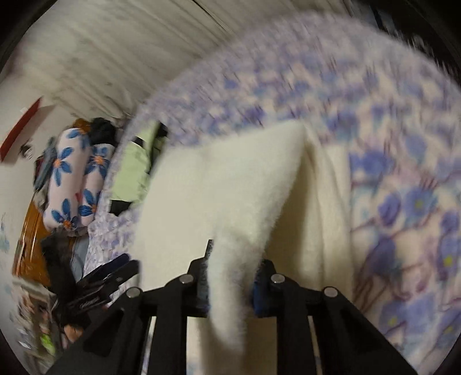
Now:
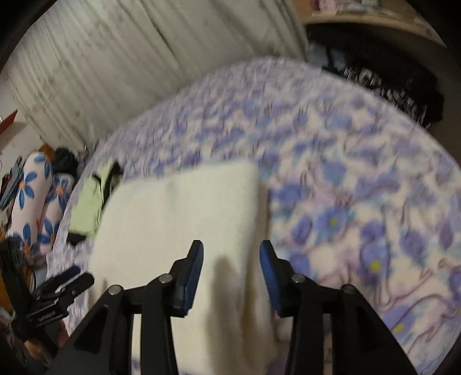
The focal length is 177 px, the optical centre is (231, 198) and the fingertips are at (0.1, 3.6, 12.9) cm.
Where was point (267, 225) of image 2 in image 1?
[351, 198]
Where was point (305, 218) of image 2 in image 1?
[392, 195]
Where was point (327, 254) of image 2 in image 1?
[413, 241]
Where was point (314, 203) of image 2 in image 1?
[400, 179]
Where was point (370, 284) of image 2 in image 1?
[440, 281]
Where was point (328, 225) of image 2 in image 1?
[414, 207]
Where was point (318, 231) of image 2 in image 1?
[406, 212]
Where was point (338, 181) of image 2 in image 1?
[421, 157]
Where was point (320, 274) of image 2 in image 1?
[406, 263]
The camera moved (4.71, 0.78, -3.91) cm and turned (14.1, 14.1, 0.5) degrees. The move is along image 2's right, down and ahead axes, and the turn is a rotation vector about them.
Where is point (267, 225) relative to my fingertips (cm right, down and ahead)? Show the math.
In image 1: (351, 198)
Lens distortion: too large to triangulate
Depth ≈ 22.3 cm
Right of the camera ≈ 4.7 cm
Down from the camera ≈ 3.5 cm
Offset = (right, down, depth) - fingertips = (4.7, 3.5, 22.3) - (0.1, 3.6, 12.9) = (4.6, -0.1, 9.4) cm
Would the fingertips close on that exact spot? no
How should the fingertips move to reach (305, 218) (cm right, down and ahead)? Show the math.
In image 1: (392, 195)
Lens distortion: too large to triangulate
Depth ≈ 20.6 cm
Right of the camera ≈ 9.2 cm
Down from the camera ≈ 2.5 cm
Offset = (right, down, depth) - fingertips = (9.2, 2.5, 20.6) - (0.1, 3.6, 12.9) = (9.1, -1.1, 7.7) cm
Would the fingertips close on that exact spot? no
